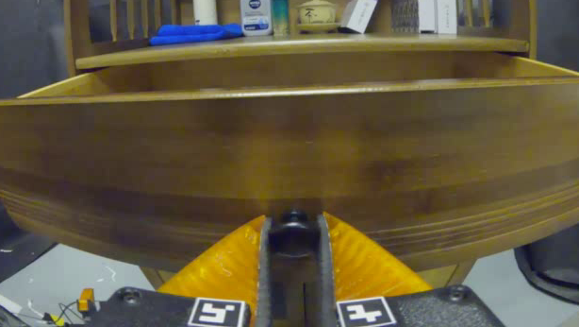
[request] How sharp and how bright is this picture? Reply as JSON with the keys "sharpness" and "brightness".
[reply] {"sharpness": "slightly soft", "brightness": "moderate"}
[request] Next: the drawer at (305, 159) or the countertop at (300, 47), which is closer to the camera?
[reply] The drawer is nearer the lens.
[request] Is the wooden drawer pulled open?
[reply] Yes, it's open.
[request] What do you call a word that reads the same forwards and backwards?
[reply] A word that reads the same in both directions is called a palindrome.
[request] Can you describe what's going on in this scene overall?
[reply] A gripper with orange fingers is at the front of a brown wooden piece of furniture whose drawer is open. Above the drawer, a shelf holds a folded blue cloth, a few bottles, a lidded jar and some other items. Pale floor with some cables shows at the lower left.
